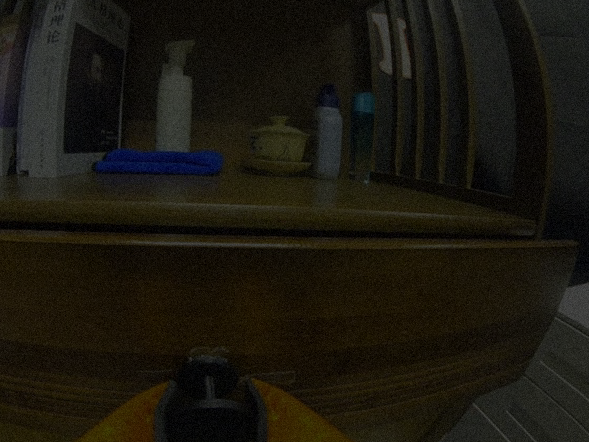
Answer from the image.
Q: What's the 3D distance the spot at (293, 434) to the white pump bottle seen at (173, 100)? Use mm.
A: 405 millimeters
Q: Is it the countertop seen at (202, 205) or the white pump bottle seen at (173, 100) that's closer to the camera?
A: The countertop
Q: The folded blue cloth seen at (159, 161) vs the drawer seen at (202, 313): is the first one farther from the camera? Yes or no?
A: Yes
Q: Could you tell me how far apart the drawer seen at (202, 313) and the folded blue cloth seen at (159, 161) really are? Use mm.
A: 263 millimeters
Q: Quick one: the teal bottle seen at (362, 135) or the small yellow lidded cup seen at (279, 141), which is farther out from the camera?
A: The teal bottle
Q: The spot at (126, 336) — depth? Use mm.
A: 138 millimeters
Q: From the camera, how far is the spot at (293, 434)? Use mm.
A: 92 millimeters
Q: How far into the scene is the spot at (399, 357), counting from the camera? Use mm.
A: 185 millimeters
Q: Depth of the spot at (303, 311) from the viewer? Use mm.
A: 159 millimeters
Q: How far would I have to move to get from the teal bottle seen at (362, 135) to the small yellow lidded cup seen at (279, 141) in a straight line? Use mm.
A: 135 millimeters
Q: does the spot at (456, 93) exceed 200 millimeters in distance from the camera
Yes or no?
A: Yes
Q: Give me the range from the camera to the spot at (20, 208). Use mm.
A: 140 millimeters
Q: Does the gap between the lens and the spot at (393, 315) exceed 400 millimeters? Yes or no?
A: No
